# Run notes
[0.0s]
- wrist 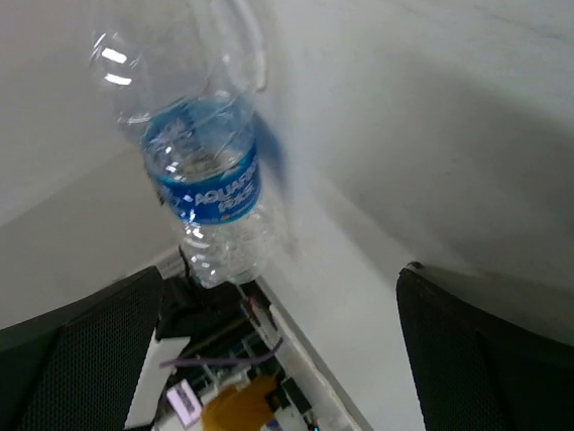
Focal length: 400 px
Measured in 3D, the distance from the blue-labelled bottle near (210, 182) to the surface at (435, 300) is 126 mm.
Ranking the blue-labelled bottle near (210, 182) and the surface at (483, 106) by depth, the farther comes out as the blue-labelled bottle near (210, 182).
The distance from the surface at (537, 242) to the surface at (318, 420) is 900 mm.
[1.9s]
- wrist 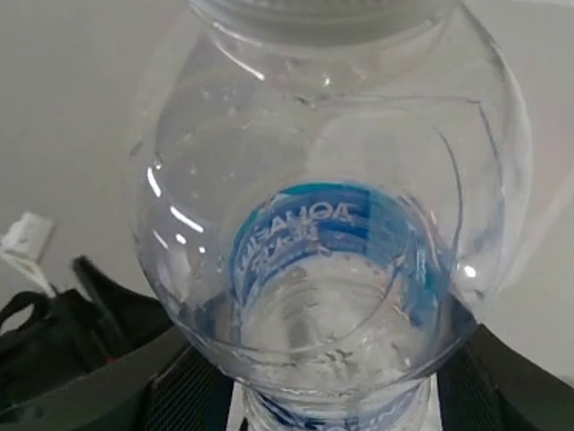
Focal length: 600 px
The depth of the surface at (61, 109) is 676 mm.
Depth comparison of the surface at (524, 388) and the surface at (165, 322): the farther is the surface at (165, 322).
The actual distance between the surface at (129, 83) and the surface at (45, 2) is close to 110 mm.
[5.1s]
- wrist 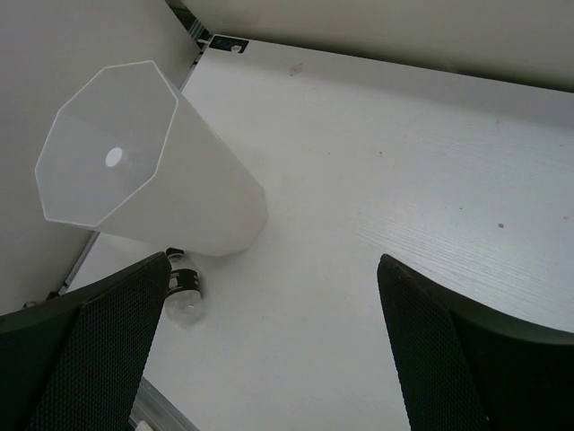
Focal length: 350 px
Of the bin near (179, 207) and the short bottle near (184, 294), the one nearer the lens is the bin.
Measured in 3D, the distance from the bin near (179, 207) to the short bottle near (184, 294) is 220 mm.
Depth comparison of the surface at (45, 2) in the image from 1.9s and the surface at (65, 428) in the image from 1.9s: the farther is the surface at (45, 2) in the image from 1.9s.
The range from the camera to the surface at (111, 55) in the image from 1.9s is 649 mm.
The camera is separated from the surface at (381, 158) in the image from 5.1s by 572 mm.
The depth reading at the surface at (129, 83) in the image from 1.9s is 673 mm.
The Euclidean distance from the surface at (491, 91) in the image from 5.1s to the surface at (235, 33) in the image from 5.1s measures 557 mm.
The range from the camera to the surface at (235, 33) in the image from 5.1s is 800 mm.
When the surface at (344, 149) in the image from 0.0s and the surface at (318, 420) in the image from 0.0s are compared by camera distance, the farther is the surface at (318, 420) in the image from 0.0s.
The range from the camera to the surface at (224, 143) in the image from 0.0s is 194 mm.
